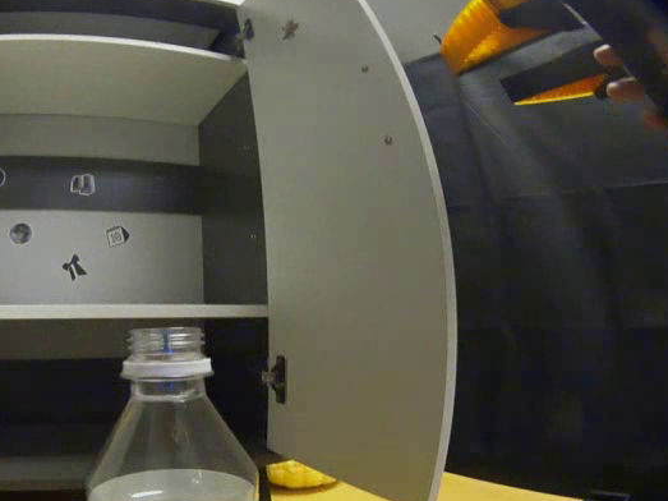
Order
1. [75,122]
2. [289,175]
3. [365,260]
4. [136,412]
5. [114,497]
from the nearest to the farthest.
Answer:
[114,497] < [136,412] < [365,260] < [289,175] < [75,122]

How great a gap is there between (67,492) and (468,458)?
3.860 ft

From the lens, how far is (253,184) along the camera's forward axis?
0.594 metres

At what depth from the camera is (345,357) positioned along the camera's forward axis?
0.376 m

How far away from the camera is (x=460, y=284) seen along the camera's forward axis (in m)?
1.347

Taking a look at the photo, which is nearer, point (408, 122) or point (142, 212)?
point (408, 122)

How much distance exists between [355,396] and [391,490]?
103 millimetres

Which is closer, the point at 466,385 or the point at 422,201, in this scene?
the point at 422,201

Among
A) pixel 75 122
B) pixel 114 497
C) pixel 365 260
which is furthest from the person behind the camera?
pixel 75 122

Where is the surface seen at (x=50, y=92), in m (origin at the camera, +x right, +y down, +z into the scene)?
(-0.454, -0.354, 0.556)

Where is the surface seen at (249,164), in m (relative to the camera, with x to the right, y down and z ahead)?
(-0.119, -0.150, 0.605)

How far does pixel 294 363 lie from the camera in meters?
0.434

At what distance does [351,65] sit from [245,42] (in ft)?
0.966

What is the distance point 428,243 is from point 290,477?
46.9 centimetres

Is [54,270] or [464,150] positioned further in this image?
[464,150]

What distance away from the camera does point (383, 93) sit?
0.364 meters

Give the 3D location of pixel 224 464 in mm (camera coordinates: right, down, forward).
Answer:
(-31, 77, 110)

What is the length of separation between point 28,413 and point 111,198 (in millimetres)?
463

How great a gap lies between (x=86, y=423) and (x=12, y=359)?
171 millimetres

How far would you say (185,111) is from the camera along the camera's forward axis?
0.750 meters

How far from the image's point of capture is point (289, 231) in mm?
471

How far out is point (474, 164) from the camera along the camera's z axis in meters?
1.406

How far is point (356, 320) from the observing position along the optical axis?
0.372 m
